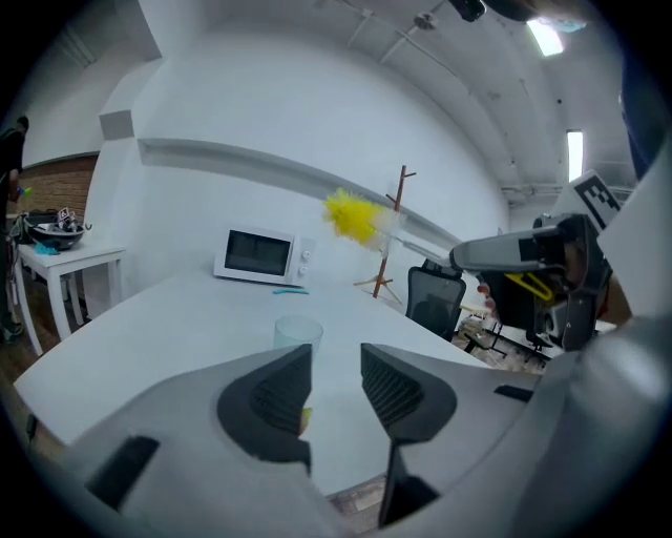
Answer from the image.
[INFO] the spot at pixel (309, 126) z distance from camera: 84.0 centimetres
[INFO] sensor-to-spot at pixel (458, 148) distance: 140.5 centimetres
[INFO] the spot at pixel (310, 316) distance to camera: 49.0 centimetres
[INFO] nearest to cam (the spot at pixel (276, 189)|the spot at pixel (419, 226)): the spot at pixel (276, 189)
